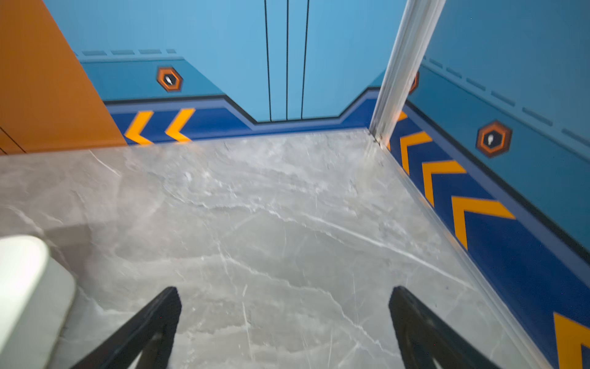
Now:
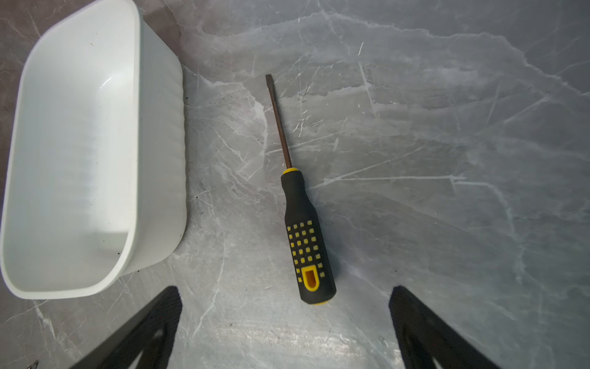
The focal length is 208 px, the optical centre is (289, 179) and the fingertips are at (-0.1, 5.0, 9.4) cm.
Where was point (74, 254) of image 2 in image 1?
out of view
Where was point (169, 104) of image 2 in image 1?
[32, 347]
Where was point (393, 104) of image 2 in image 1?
[265, 346]
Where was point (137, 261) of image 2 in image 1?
out of view
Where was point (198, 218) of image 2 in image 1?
out of view
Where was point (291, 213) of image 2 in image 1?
out of view
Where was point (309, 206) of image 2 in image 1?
out of view
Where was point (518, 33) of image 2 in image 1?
[336, 291]
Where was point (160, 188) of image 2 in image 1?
out of view
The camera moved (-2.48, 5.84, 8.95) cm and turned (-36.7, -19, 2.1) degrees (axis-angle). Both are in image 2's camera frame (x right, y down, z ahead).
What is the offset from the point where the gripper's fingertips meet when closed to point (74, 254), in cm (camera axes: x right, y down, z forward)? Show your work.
Same point in image 1: out of view, so can't triangulate
Depth: about 22.1 cm
Right of the camera: about -22.9 cm
Down from the camera: about 7.6 cm
From the fingertips = (right, down, depth) - fingertips = (-22.9, 7.6, 22.1) - (-0.1, 5.0, 9.4) = (-22.8, 2.6, 12.7) cm
Between the fingers? no
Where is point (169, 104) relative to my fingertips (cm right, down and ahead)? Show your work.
Same point in image 1: (32, 347)
Lens distortion: small, but non-square pixels can throw off triangulation
Depth: about 19.8 cm
Right of the camera: about -11.5 cm
Down from the camera: about -6.7 cm
From the fingertips = (right, down, depth) - fingertips = (-11.5, -6.7, 19.8) - (-0.1, 5.0, 9.4) = (-11.4, -11.7, 10.4) cm
Between the fingers? no
